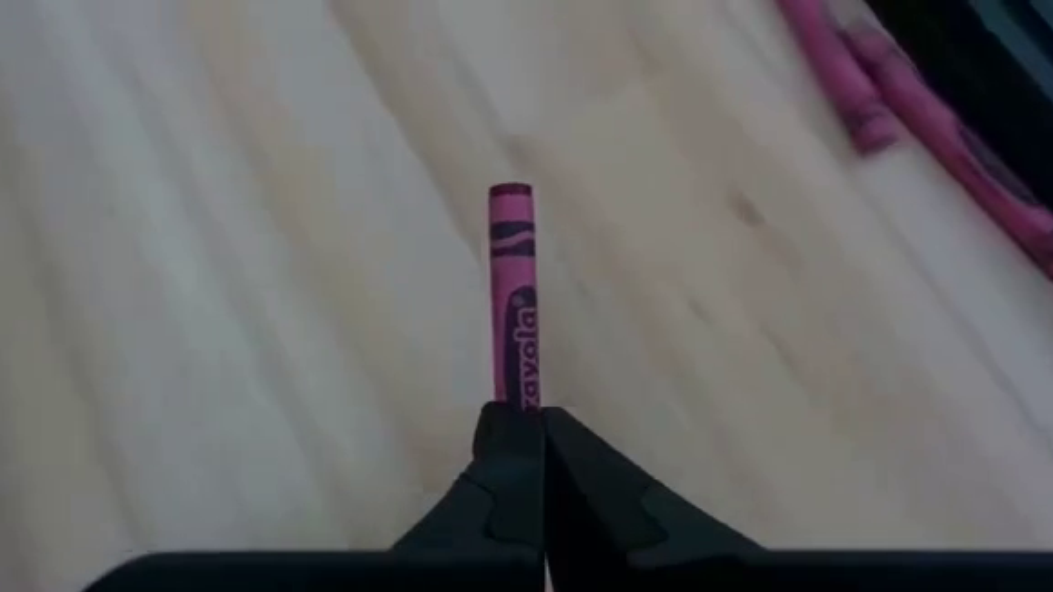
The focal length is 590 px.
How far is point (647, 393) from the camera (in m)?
0.138
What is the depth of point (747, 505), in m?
0.132
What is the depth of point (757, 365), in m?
0.139
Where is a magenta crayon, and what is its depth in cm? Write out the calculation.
Location: (511, 289)
Edge pixels: (510, 184), (517, 403)
Span in pixels = √((517 - 510)² + (403 - 184)²) = 219 px
Actual span ≈ 4.0 cm
Depth = focal length × actual span / span in pixels = 590 × 4.0 / 219 = 10.8 cm
